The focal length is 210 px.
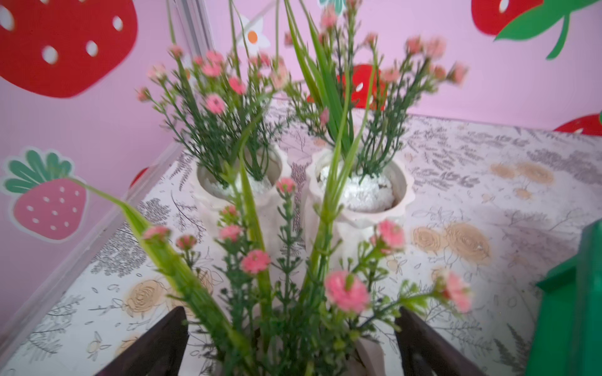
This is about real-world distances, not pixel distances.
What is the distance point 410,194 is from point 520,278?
0.14 m

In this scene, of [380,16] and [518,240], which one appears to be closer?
[518,240]

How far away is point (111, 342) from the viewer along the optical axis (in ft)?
0.54

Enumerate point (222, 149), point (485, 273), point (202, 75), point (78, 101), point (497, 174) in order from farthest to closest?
1. point (497, 174)
2. point (78, 101)
3. point (485, 273)
4. point (222, 149)
5. point (202, 75)

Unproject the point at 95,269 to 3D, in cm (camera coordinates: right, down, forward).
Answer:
(-19.1, 6.7, 20.2)

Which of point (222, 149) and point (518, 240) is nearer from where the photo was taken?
point (222, 149)

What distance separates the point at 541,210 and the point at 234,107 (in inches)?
13.00

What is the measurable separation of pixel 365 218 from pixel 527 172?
28.1cm

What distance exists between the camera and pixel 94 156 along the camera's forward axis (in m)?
0.26

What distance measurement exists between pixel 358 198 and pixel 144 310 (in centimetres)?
20.0

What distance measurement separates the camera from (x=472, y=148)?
0.972ft

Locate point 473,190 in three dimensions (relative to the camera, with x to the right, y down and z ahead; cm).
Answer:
(21.4, -0.5, 24.9)

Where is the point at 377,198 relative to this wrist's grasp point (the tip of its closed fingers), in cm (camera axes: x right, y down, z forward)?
(6.6, -4.8, 7.2)

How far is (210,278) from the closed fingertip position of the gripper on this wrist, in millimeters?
125

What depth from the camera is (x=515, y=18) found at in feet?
0.93

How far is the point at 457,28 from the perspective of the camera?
0.962 feet

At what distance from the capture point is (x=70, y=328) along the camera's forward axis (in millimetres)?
171

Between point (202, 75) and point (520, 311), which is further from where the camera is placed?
point (520, 311)

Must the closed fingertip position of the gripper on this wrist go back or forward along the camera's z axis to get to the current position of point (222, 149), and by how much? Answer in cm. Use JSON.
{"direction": "forward", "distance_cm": 5.6}

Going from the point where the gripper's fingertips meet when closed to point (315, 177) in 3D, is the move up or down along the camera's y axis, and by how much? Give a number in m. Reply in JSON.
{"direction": "up", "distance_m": 0.063}

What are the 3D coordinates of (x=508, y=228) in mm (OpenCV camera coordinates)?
(223, 32, 217)

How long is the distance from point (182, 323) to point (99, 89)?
1.005ft

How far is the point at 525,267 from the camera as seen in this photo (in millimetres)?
192

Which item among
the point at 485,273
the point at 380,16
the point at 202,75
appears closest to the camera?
the point at 202,75

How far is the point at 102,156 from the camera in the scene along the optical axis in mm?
272

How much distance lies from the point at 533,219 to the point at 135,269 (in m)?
0.41

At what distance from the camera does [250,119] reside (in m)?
0.14
